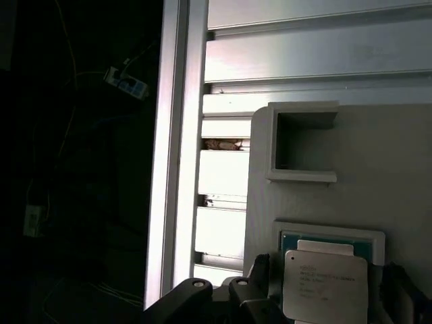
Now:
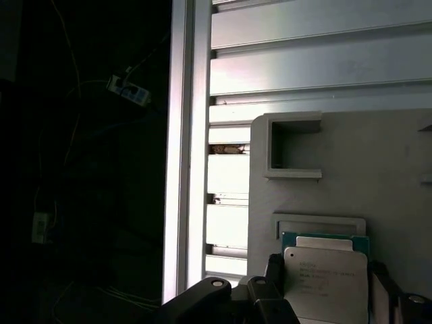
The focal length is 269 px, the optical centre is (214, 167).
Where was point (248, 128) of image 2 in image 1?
[248, 121]
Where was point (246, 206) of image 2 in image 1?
[241, 210]
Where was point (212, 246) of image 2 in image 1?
[202, 254]
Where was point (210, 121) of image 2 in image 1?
[204, 111]
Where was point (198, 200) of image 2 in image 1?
[188, 201]
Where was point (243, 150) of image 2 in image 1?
[240, 146]
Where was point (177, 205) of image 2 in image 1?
[164, 206]
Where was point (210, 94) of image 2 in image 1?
[205, 80]
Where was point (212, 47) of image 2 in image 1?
[208, 27]
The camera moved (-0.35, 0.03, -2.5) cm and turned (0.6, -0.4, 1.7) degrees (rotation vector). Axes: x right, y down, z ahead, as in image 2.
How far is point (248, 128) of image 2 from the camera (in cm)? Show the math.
Same point in image 1: (248, 121)
Lens distortion: small
Without the rotation = (248, 121) rotated by (-0.6, 0.4, -1.7) degrees = (249, 123)
Disparity in y = 123 - 128 = -5 px, too small to triangulate
Depth by eye: about 19.7 cm
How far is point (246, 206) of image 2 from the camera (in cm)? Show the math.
Same point in image 1: (241, 210)
Lens distortion: small
Without the rotation = (241, 210) rotated by (-0.6, 0.4, -1.7) degrees = (244, 212)
Disparity in y = 212 - 206 = 6 px, too small to triangulate
Depth by eye: about 19.6 cm
